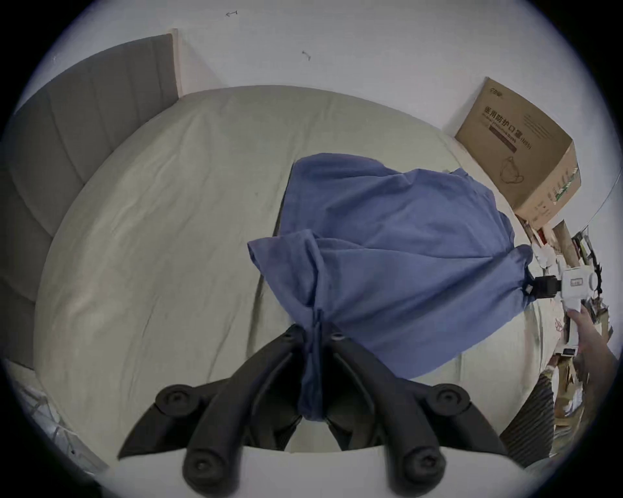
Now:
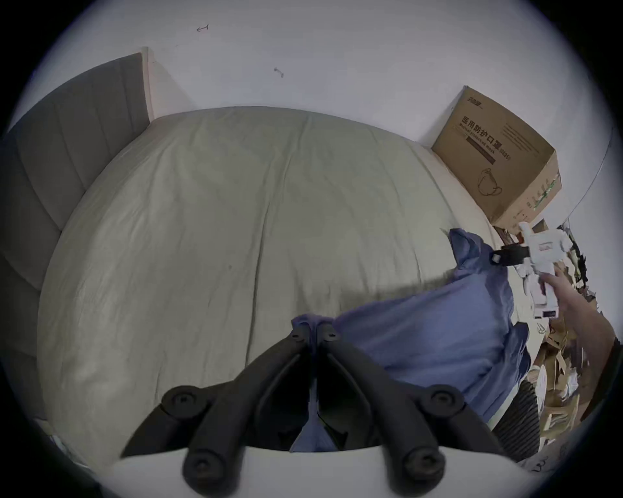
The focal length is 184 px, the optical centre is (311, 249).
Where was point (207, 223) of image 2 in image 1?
[235, 164]
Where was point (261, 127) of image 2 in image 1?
[289, 101]
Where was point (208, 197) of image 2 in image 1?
[238, 146]
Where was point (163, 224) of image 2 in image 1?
[191, 166]
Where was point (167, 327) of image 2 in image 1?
[178, 249]
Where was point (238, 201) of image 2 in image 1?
[267, 149]
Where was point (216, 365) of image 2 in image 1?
[223, 288]
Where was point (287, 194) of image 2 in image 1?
[314, 147]
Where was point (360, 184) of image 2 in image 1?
[385, 149]
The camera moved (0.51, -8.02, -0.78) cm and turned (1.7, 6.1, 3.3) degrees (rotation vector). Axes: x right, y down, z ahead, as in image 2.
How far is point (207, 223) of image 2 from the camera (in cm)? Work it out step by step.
Same point in image 1: (235, 164)
Lens distortion: too large to triangulate
Depth by eye ≈ 25.6 cm
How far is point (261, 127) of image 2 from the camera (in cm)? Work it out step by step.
Same point in image 1: (289, 101)
Lens distortion: too large to triangulate
Depth by eye ≈ 47.7 cm
